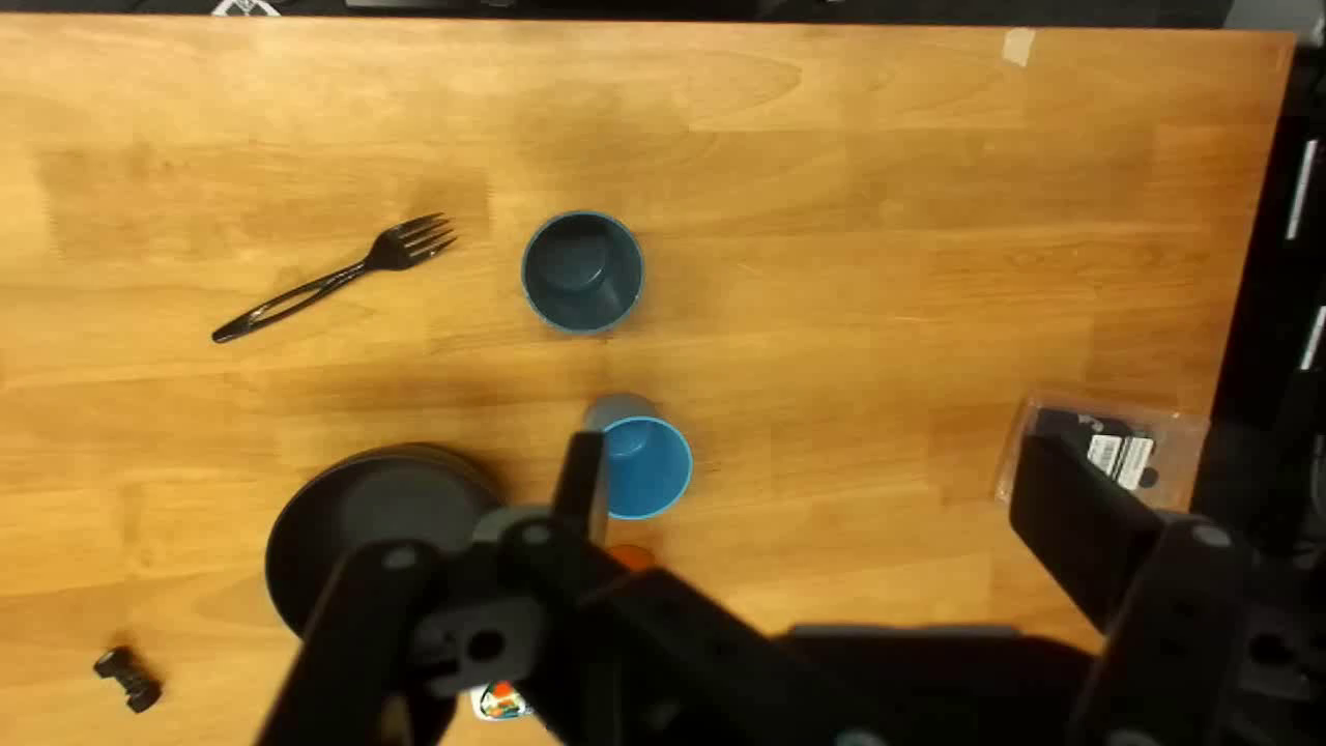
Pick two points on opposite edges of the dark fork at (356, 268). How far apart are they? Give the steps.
Physical size ≈ 17.5 cm
Opposite edges: (211, 334), (449, 226)
Size in pixels = √((449 − 211)² + (334 − 226)²) = 261 px
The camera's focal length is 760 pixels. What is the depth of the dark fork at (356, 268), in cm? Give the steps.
Depth = focal length × physical size ÷ size in pixels = 760 × 17.5 ÷ 261 = 51.0 cm
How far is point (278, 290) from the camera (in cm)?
51.6
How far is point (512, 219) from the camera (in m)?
0.534
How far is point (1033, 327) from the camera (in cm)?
65.0
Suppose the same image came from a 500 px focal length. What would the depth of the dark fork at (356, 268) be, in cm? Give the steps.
Depth = focal length × physical size ÷ size in pixels = 500 × 17.5 ÷ 261 = 33.5 cm
